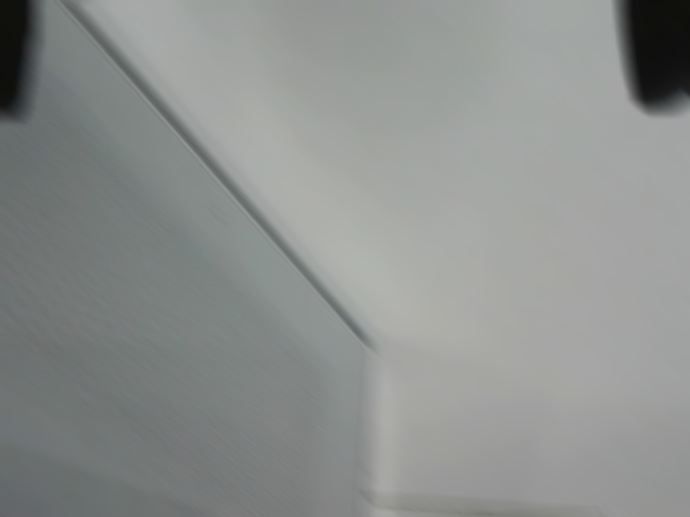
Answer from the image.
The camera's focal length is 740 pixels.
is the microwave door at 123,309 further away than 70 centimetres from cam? nope
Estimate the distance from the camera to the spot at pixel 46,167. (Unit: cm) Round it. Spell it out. thirty-one centimetres
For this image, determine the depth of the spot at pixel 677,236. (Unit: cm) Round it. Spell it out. forty-four centimetres
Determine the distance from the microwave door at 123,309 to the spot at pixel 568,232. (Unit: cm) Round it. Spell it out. twenty-six centimetres
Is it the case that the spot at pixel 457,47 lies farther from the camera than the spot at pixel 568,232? nope
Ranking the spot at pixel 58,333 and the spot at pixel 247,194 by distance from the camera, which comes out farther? the spot at pixel 247,194
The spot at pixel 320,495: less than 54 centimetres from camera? yep
